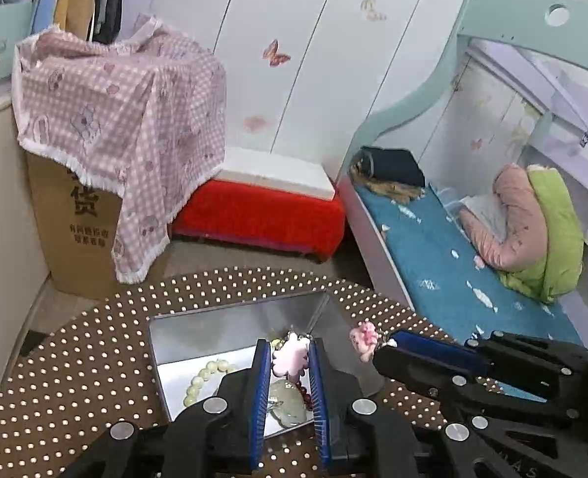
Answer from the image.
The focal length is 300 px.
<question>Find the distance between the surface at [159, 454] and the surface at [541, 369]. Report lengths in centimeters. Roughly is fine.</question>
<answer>about 18 cm</answer>
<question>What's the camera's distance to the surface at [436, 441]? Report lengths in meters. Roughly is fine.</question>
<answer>about 0.06 m</answer>
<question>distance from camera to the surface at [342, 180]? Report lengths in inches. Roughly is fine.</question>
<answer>about 62 in</answer>
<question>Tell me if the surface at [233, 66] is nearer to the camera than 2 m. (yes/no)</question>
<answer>yes</answer>
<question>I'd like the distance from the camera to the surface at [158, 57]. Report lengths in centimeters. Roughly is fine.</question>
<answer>about 77 cm</answer>
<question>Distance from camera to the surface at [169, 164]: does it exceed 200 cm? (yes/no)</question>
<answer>no</answer>
